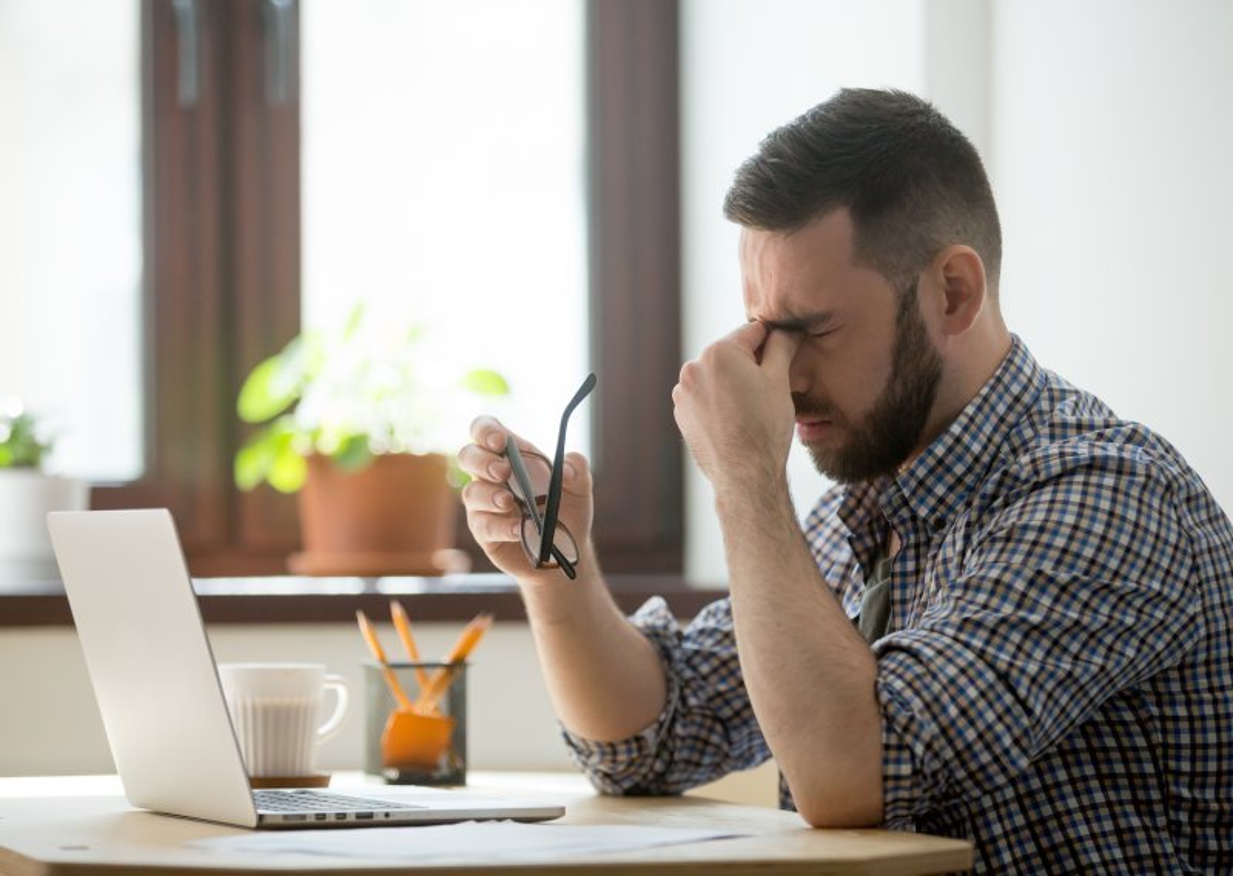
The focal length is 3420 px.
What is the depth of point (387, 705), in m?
2.945
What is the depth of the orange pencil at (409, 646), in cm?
302.9
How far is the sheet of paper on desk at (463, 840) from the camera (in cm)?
242.2
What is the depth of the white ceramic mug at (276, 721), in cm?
285.3
